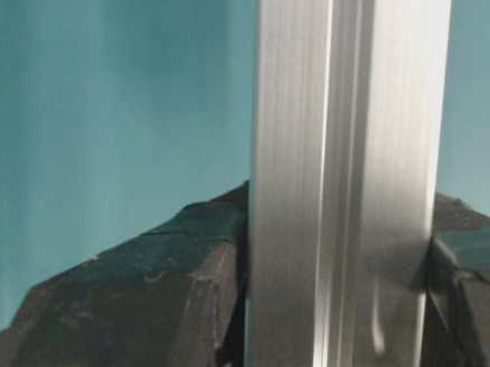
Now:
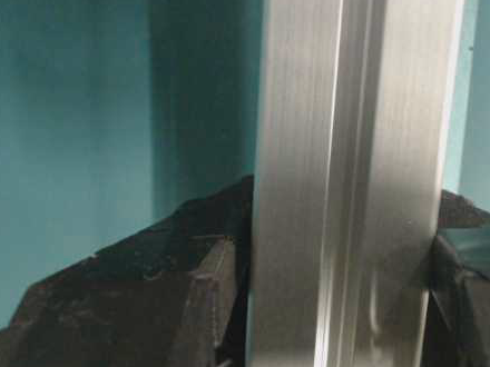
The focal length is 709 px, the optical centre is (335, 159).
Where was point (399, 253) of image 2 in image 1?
moved
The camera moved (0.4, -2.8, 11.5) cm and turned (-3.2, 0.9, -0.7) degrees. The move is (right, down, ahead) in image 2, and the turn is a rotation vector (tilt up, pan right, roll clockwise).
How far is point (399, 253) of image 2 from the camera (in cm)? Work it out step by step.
Match in image 1: it moved, so can't triangulate
Depth by eye ~ 11.2 cm
